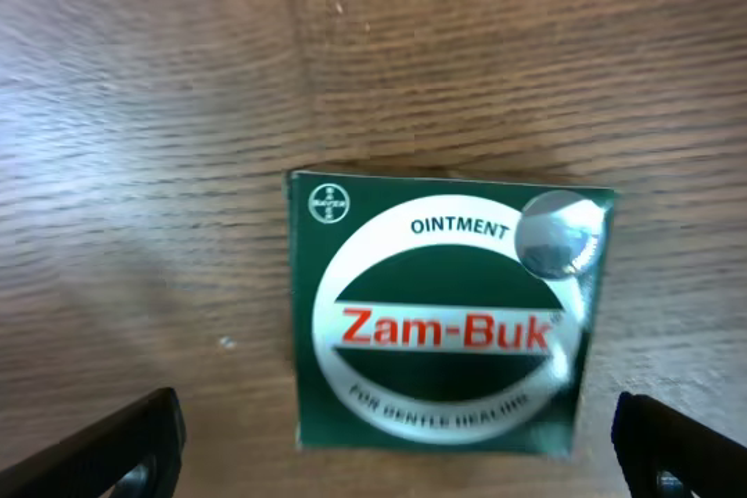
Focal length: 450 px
> Are the gripper and the green Zam-Buk pack at pixel (446,268) aligned to within 50 mm?
A: Yes
B: No
A
> fingertips to the green Zam-Buk pack at pixel (446,268), forward component along the gripper's axis only? Answer in millimeters.
8 mm
